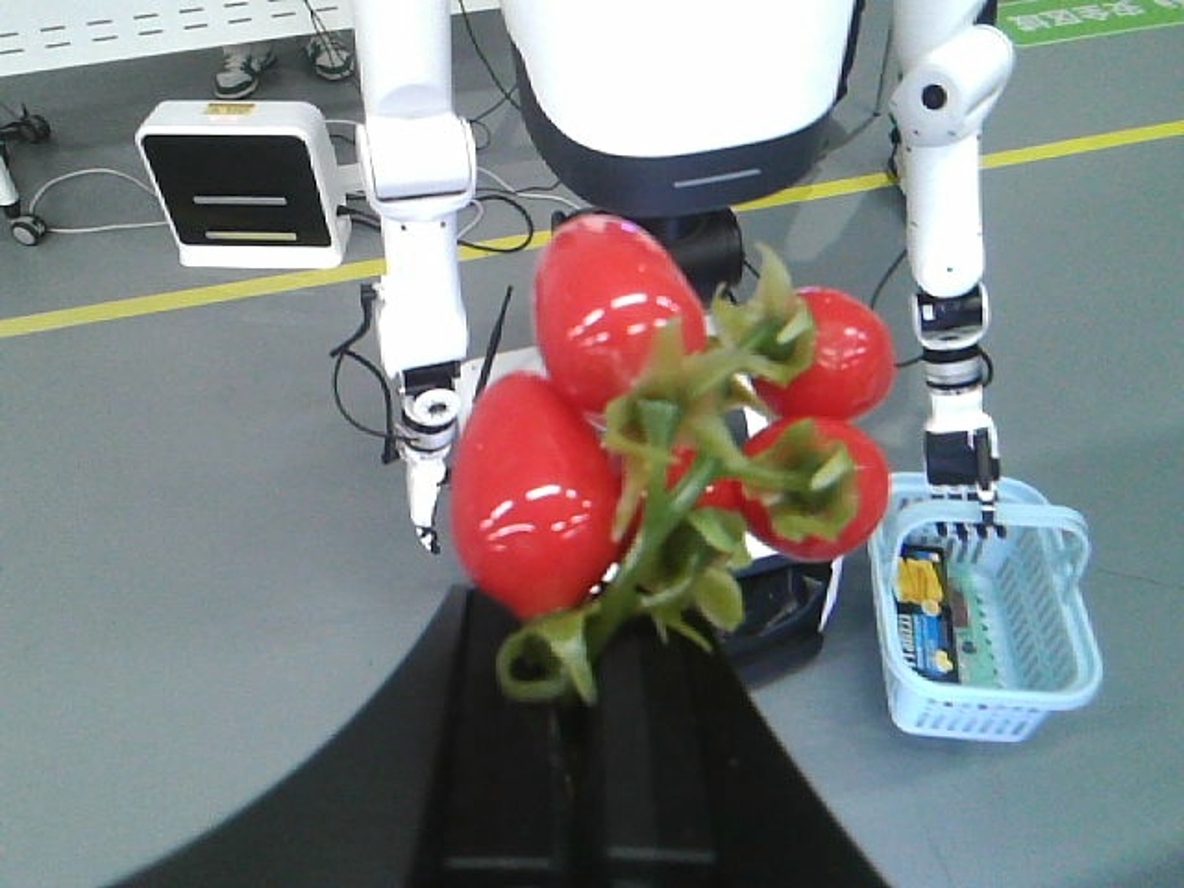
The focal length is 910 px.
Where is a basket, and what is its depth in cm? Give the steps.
Location: (1038, 655)
Edge pixels: (878, 615), (1078, 594)
Size in pixels = √((1078 - 878)² + (615 - 594)²) = 201 px
Actual size ≈ 25.9 cm
Distance from the camera = focal length · actual size / size in pixels = 910 · 25.9 / 201 = 117.3 cm
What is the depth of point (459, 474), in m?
0.118
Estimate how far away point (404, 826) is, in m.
0.072
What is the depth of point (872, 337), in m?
0.145
